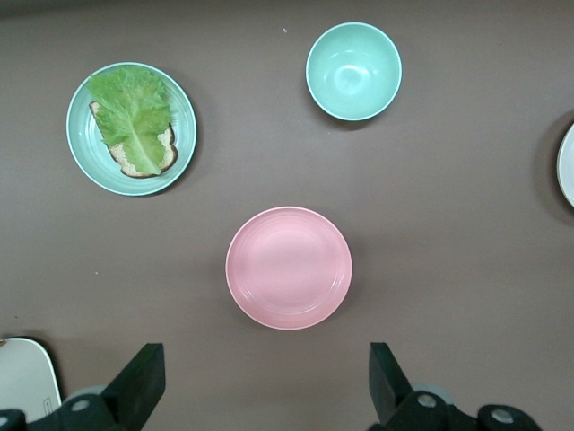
Q1. From where this photo was taken, how far away is the pink plate near (289, 268)? [m] Tell me briefly.
A1. Approximately 0.565 metres.

Q2. Find the depth of point (152, 299). [m] Tell me briefly.
A2. Approximately 0.576 metres.

Q3. dist point (418, 340) to point (230, 365)? [m] Tell me briefly.
A3. Around 0.319 metres, point to point.

Q4. What's the camera depth reading for point (345, 162)? [m] Tell me briefly.
A4. Point (345, 162) sits about 0.550 metres away.

Q5. Please report the distance between the lens and point (560, 43). [m] Tell me briefly.
A5. Point (560, 43) sits about 0.527 metres away.

Q6. What depth does the camera see point (151, 404) at? [m] Tell me briefly.
A6. 0.136 metres from the camera.

Q7. Estimate the distance that separates the pink plate near (289, 268) and point (345, 162). [m] Tell me briefly.
A7. roughly 0.191 metres

